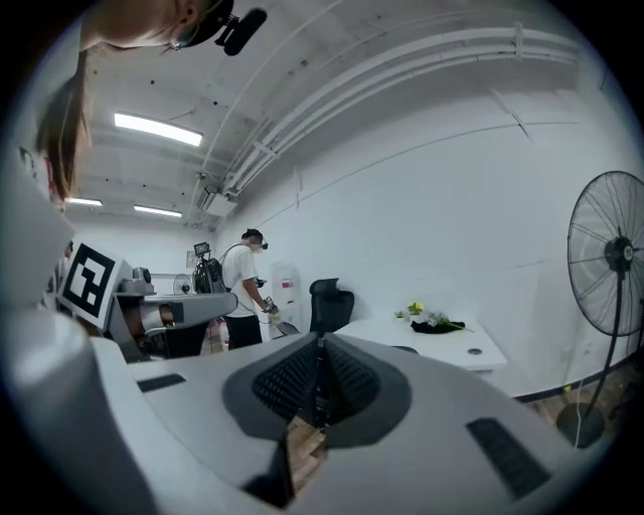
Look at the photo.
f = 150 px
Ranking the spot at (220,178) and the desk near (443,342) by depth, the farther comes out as the spot at (220,178).
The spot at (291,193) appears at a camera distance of 7 feet.
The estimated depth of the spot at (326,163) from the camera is 5 feet.
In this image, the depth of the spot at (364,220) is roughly 4 feet.
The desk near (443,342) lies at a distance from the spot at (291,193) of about 7 feet.
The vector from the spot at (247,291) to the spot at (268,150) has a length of 6 feet.
